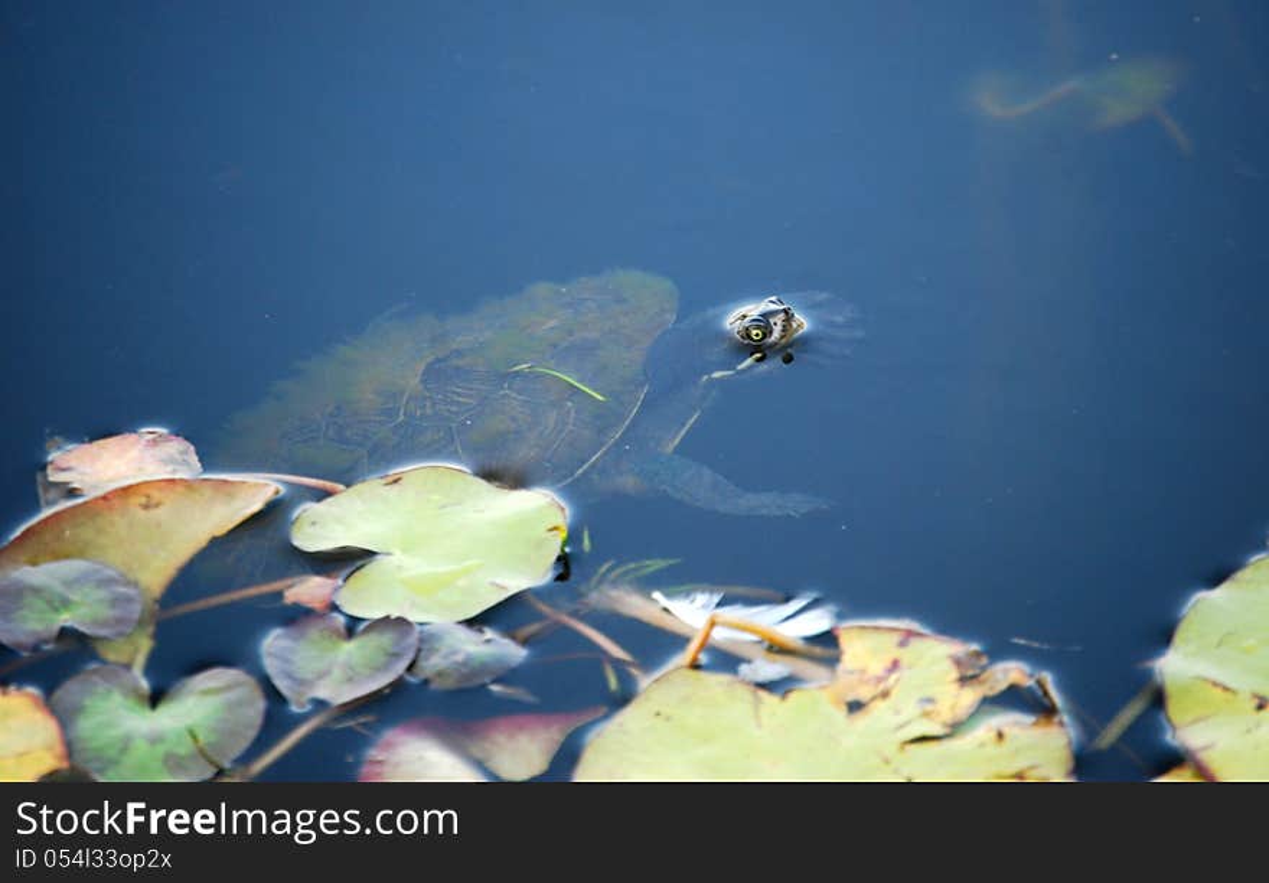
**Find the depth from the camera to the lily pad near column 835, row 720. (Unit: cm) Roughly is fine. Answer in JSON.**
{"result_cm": 74}

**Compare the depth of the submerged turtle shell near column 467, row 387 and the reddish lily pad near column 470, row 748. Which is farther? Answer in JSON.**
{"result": "submerged turtle shell"}

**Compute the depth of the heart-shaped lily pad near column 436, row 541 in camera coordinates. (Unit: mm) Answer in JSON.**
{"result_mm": 810}

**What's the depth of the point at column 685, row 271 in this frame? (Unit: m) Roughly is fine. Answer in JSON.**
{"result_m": 0.95}

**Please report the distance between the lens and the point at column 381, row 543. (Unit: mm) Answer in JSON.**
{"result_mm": 811}

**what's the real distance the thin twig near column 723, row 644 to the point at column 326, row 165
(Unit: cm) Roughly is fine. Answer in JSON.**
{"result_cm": 39}

